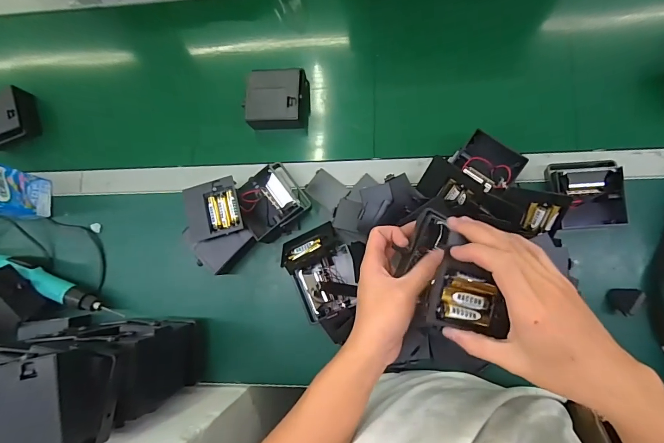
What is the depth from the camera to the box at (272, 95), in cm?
58.3
